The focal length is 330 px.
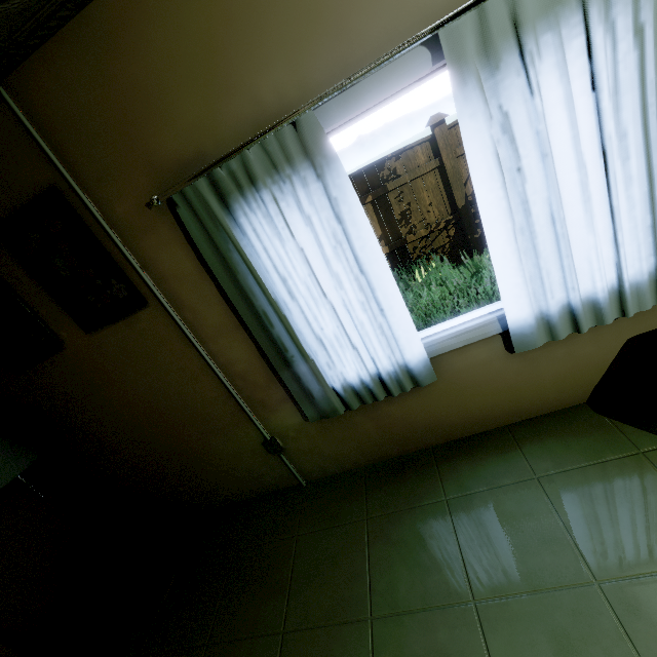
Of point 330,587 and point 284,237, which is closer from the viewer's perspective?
point 284,237

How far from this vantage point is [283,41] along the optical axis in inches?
51.5

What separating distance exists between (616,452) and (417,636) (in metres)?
1.35

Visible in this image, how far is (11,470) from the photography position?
1975 mm

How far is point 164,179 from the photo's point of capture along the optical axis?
157 centimetres

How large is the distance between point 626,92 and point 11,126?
262 cm

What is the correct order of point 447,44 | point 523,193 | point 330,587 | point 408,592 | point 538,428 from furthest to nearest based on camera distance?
point 538,428 → point 330,587 → point 408,592 → point 523,193 → point 447,44

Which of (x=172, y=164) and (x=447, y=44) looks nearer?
(x=447, y=44)

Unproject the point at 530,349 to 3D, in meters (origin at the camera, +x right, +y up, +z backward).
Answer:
(1.11, -0.12, -1.81)

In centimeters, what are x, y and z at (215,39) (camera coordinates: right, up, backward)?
(-46, 116, -132)

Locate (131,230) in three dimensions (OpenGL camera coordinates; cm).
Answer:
(-102, 51, -170)

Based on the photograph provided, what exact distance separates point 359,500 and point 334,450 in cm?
36

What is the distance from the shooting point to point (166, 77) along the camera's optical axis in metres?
1.39

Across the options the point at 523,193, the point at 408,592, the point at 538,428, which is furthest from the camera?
the point at 538,428

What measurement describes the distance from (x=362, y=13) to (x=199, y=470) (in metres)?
2.86

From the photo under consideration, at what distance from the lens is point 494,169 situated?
55.7 inches

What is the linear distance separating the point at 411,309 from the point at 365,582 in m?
3.82

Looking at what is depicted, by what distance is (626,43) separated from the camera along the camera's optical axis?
120 cm

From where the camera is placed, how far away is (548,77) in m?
1.27

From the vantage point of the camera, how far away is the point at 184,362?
2.07 m

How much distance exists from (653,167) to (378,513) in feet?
7.23

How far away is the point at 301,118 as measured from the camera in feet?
4.51

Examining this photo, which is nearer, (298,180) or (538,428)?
(298,180)
